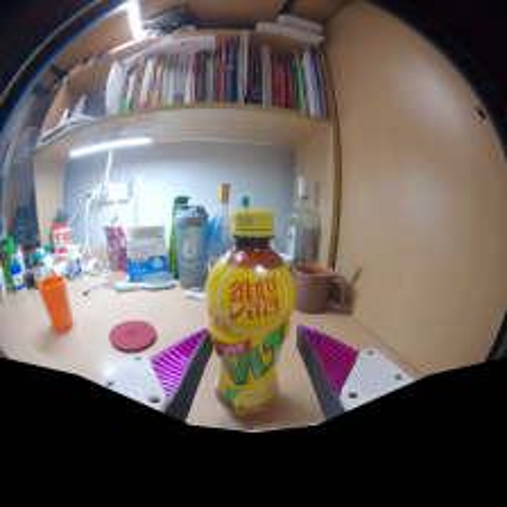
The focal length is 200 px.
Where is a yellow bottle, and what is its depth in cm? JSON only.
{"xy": [250, 318], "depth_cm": 11.1}
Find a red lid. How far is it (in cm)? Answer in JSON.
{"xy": [134, 336], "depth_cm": 26.5}
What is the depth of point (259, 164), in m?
0.774
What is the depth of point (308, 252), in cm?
53.2
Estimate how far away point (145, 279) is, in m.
0.503
